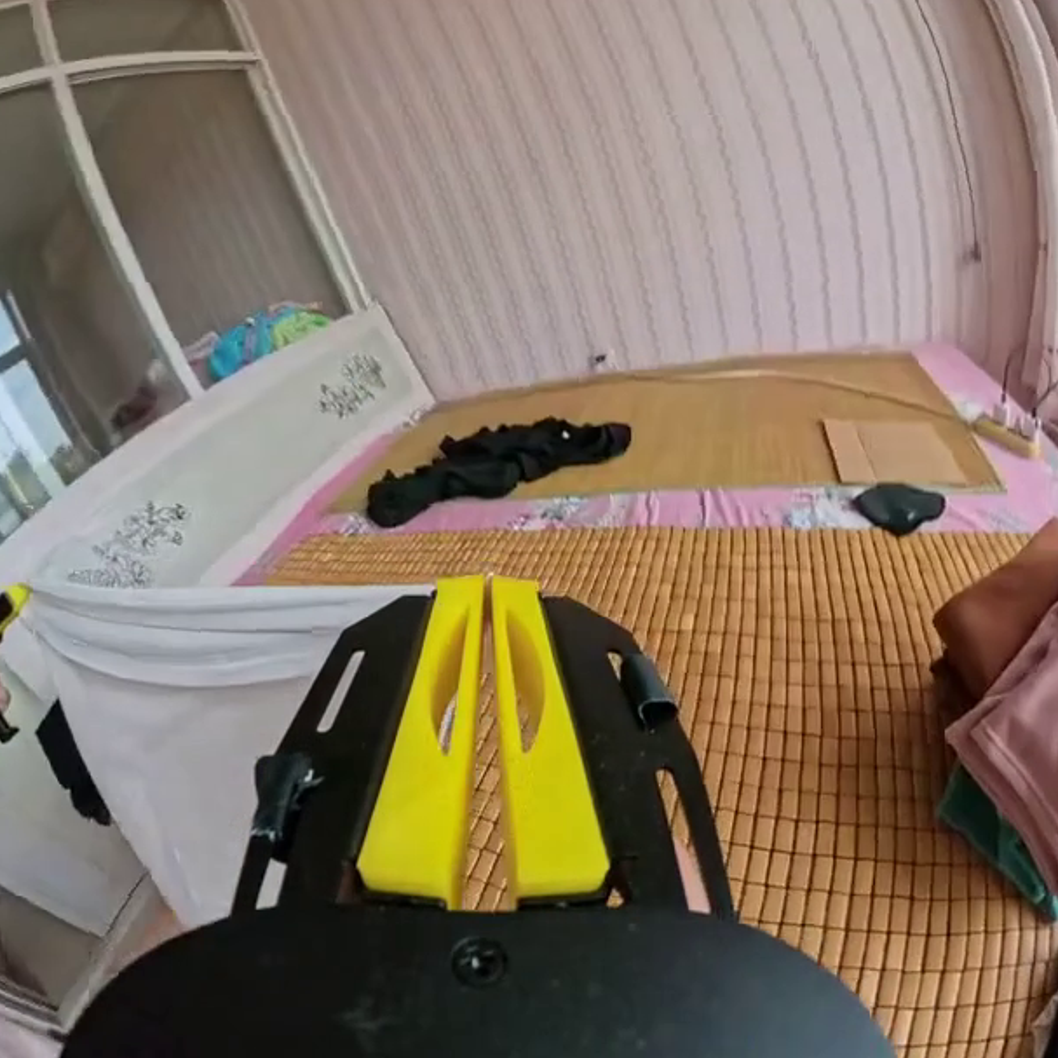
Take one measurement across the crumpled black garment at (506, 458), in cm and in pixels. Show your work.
Real span ≈ 74.8 cm
Opposite edges: (366, 498), (625, 425)
Span in the image = √((625 - 366)² + (498 - 425)²) = 269 px
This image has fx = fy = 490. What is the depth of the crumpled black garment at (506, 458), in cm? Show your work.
Depth = focal length × real span / span in the image = 490 × 74.8 / 269 = 136.3 cm
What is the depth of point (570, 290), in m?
1.580
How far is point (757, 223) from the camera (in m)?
1.181
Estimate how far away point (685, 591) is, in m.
0.764
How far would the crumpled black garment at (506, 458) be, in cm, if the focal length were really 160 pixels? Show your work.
Depth = focal length × real span / span in the image = 160 × 74.8 / 269 = 44.5 cm
